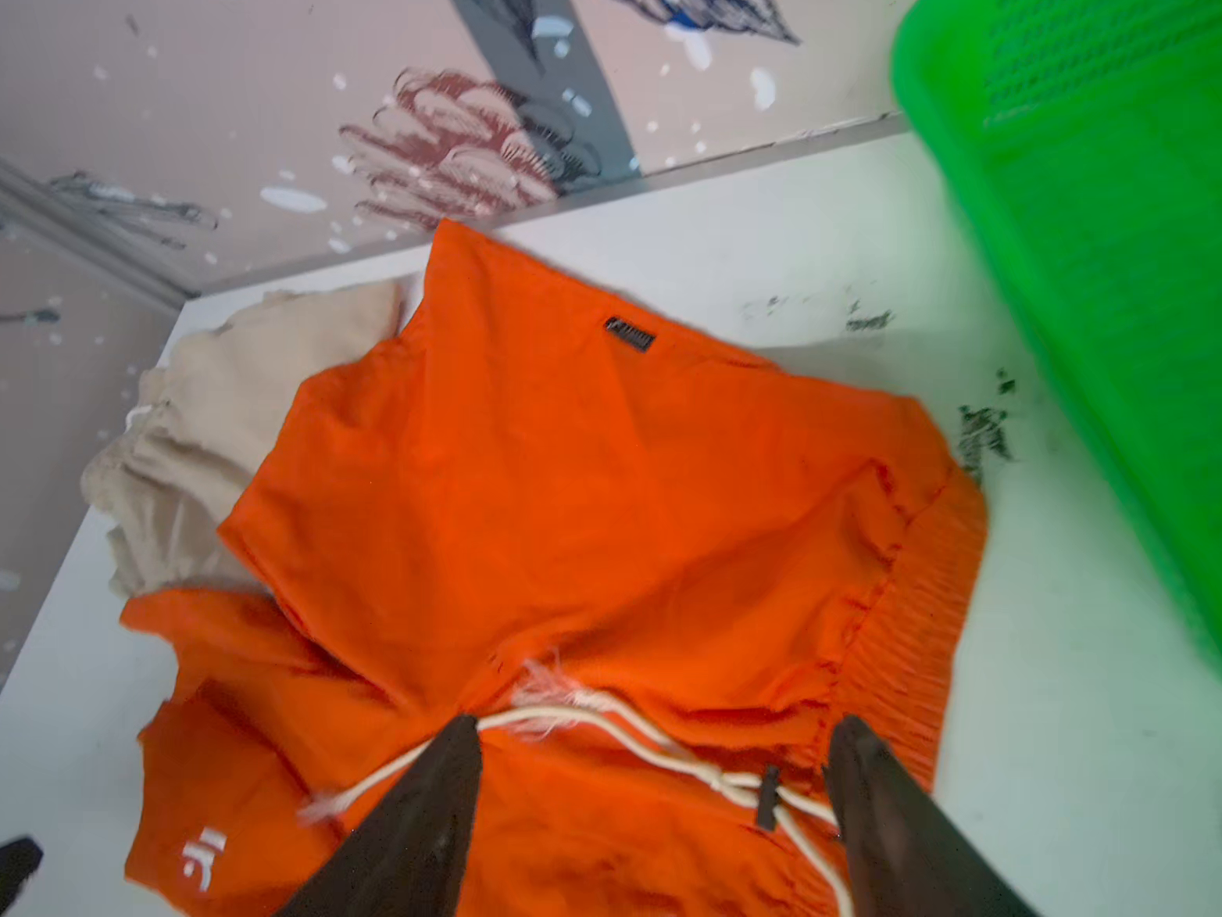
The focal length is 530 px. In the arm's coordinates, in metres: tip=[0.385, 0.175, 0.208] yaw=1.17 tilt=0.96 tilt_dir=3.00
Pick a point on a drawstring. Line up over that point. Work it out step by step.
Drawstring: pixel (557, 699)
Where the gripper would land: (780, 722)
Error right in the picture ≈ -0.113 m
Error up in the picture ≈ 0.011 m
Picture right, in the arm's axes = (cos(yaw), sin(yaw)) = (cos(1.17), sin(1.17)) = (0.390, 0.921)
Picture up, in the arm's axes = (-sin(yaw), cos(yaw)) = (-0.921, 0.390)
Move = error right * picture right + error up * picture up = -0.113 * (0.390, 0.921) + 0.011 * (-0.921, 0.390) = (-0.054, -0.100) m
Goal = tip + move = (0.385, 0.175) + (-0.054, -0.100) = (0.331, 0.075) m
Length of the move = sqrt((-0.054)^2 + (-0.100)^2) = 0.114 m
Lined up to begin with (within 0.02 m)? 0.114 >= 0.02, so no
